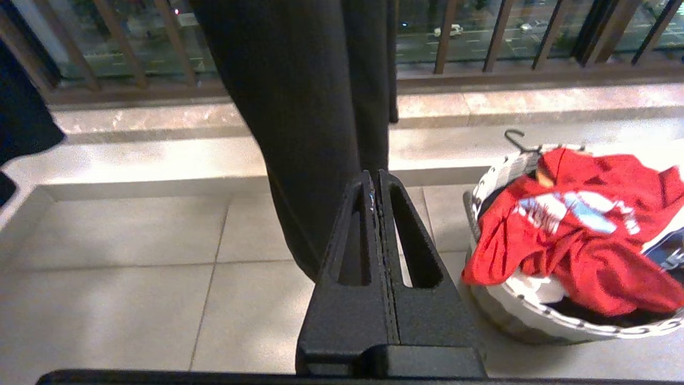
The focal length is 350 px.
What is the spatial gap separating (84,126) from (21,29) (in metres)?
0.259

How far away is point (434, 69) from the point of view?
0.887 m

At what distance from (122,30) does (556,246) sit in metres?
0.998

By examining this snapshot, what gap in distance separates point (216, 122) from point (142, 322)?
50.4 centimetres

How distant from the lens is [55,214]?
101.9cm

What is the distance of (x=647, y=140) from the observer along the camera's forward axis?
3.200 feet

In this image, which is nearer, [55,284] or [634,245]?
[634,245]

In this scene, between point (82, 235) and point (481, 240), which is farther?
point (82, 235)

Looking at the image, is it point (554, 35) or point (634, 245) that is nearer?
point (634, 245)

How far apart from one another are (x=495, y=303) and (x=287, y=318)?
1.473ft

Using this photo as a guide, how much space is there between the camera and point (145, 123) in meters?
0.872

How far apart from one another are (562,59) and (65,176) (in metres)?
1.423

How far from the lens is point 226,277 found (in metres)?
0.874

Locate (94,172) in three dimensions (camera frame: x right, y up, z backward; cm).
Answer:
(-72.6, 5.8, -101.1)

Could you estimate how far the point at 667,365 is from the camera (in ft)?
2.335

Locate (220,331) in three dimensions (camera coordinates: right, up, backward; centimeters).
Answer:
(-28.1, -31.5, -79.3)

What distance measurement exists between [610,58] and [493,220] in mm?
714

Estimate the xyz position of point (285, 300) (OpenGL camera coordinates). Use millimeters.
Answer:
(-139, -256, -831)

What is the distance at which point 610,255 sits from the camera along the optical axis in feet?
1.628

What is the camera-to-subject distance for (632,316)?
0.532m

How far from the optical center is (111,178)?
1006 mm
